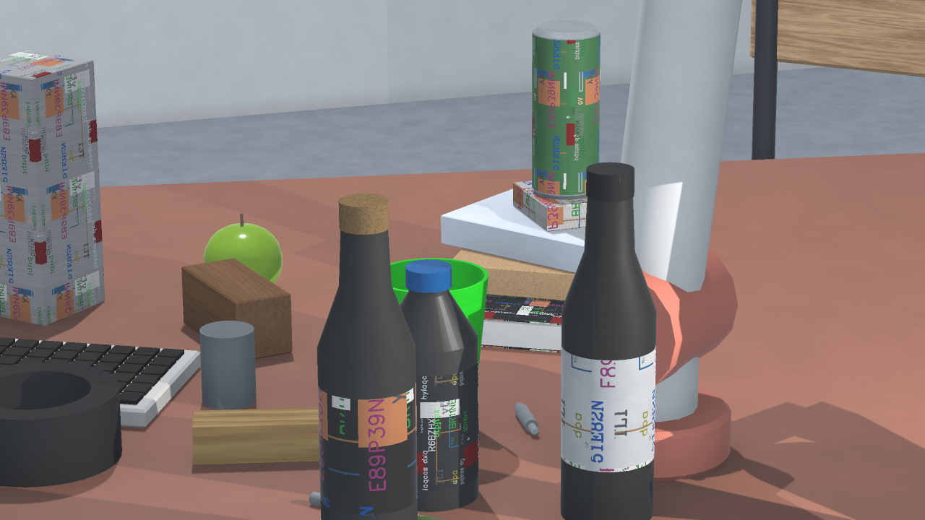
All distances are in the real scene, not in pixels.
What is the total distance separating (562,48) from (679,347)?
38.6cm

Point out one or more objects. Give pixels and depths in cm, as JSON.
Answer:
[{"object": "bottle", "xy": [443, 388], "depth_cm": 173.0}, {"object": "plug", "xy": [526, 418], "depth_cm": 189.2}]

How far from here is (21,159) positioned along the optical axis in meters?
2.082

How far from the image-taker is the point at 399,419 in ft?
5.371

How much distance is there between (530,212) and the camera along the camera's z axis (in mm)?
2142

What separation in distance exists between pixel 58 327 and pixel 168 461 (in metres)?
0.307

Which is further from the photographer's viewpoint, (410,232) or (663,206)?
(410,232)

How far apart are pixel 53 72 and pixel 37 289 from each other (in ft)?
0.562

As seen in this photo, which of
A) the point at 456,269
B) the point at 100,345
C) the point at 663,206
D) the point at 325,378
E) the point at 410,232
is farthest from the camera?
the point at 410,232

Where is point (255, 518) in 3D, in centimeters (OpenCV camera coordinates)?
(-13.4, 16.7, 174.5)

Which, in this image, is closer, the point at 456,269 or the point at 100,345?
the point at 456,269

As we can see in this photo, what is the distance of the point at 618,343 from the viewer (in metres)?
1.686

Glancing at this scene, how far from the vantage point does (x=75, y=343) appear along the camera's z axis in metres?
2.025

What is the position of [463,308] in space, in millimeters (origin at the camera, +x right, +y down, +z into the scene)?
(1, 33, 1836)

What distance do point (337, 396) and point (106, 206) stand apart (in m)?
0.850

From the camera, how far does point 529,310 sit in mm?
2074

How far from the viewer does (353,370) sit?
63.79 inches

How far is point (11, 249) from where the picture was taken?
6.929 feet
